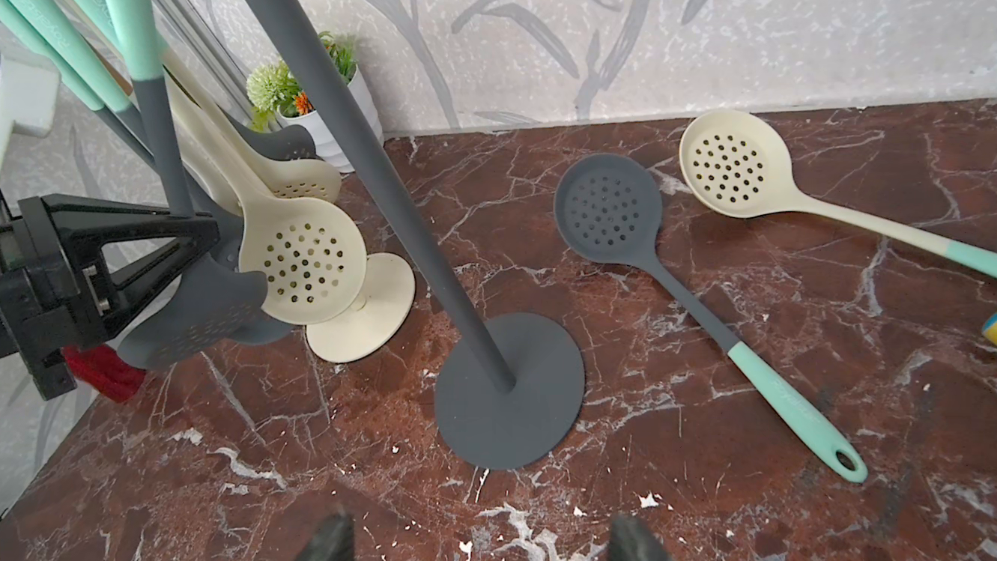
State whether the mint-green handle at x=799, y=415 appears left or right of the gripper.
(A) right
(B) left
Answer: A
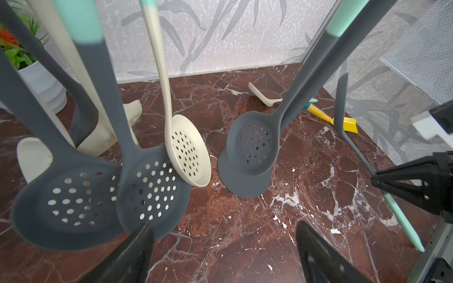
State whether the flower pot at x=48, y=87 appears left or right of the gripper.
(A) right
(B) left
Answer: B
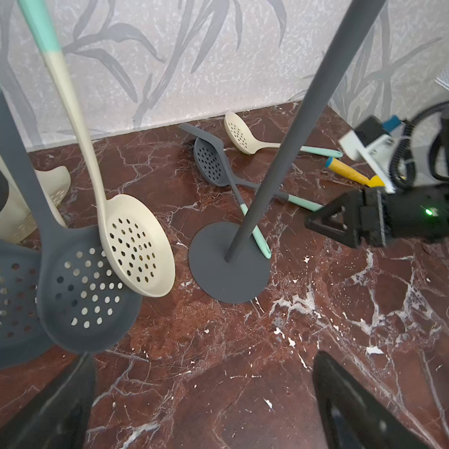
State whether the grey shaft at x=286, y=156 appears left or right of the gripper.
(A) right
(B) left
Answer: A
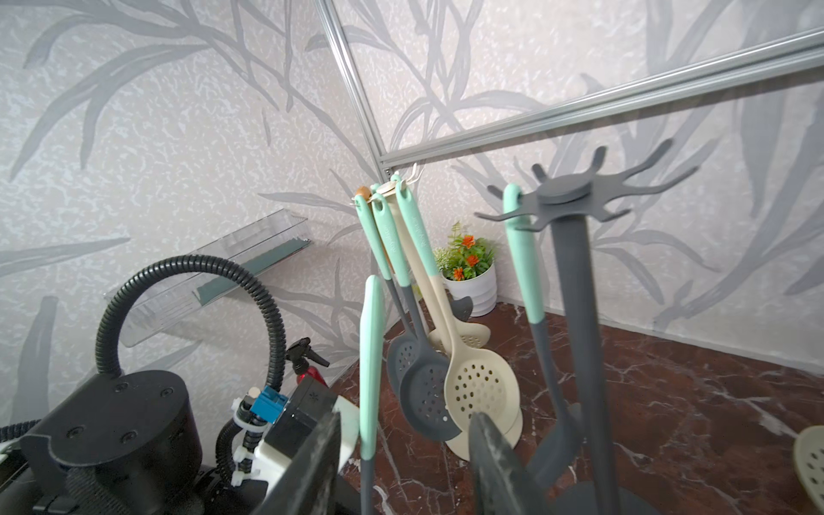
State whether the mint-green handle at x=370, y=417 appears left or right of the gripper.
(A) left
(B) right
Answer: A
